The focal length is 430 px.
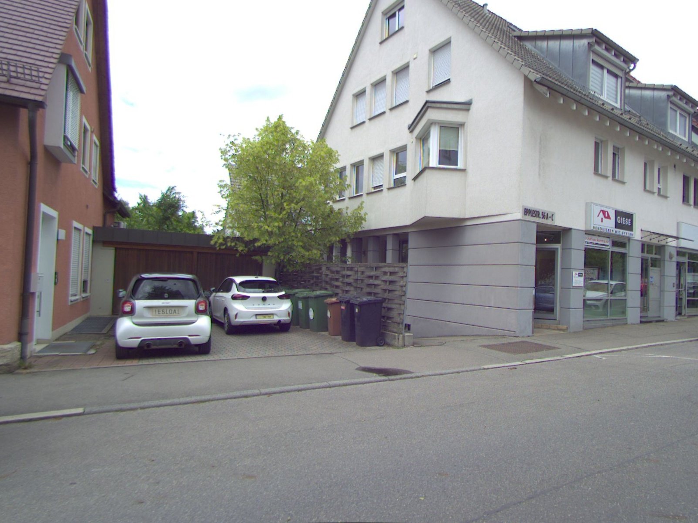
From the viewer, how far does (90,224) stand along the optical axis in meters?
13.5

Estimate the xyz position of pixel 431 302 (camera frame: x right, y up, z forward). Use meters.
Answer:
(2.61, -1.26, 13.53)

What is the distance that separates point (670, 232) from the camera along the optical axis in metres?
14.5

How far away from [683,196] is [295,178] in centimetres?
1571

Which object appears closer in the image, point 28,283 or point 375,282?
point 28,283

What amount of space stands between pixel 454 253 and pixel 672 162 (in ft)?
35.0

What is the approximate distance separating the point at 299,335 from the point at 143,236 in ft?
23.5

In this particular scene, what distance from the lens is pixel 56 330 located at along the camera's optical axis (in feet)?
32.6

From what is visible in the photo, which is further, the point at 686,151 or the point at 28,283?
the point at 686,151

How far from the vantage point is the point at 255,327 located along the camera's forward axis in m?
11.8

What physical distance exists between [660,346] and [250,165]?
12.1 meters

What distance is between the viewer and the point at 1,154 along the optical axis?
6562mm

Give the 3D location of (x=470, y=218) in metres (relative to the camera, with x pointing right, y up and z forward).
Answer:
(3.49, 1.19, 12.22)

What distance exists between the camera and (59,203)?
9.70m

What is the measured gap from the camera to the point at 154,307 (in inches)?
310

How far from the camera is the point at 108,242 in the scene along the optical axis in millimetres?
13944

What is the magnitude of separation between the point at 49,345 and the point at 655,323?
54.8 feet

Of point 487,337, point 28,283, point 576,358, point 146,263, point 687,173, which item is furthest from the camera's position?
point 687,173

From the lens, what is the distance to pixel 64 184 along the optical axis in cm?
1007

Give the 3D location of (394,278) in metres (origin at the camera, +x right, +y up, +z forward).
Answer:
(1.04, -0.37, 9.71)

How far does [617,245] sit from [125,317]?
1432 cm

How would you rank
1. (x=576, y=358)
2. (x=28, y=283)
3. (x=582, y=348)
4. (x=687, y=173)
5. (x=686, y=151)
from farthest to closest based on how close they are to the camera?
(x=687, y=173)
(x=686, y=151)
(x=582, y=348)
(x=576, y=358)
(x=28, y=283)
